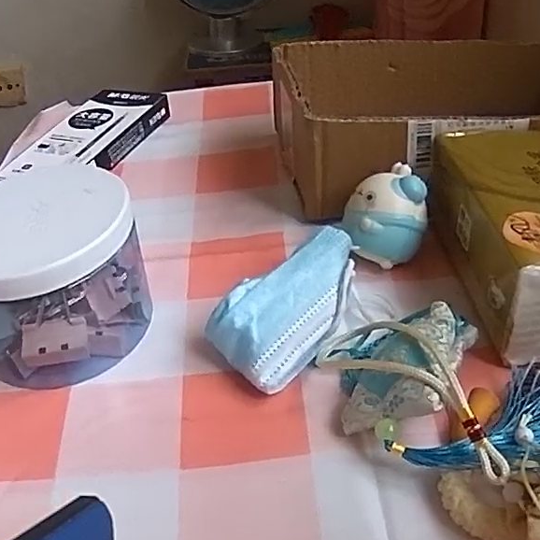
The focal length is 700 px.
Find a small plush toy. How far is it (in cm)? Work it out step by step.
Position in the image: (389, 217)
Edge pixels: (369, 175), (410, 259)
Size in the image = sqrt((410 - 369)**2 + (259 - 175)**2) = 93 px
Physical size ~ 5.0 cm
Distance from the camera = focal length * physical size / size in the image = 700 * 5.0 / 93 = 37.6 cm
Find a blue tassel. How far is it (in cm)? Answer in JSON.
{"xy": [499, 436], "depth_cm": 27.3}
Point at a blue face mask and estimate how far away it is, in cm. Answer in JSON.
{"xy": [279, 310], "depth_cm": 31.7}
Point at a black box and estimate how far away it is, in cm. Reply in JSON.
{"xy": [97, 137], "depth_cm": 47.5}
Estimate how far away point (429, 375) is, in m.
0.270
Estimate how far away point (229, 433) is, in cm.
29.9
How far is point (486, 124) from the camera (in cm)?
38.6
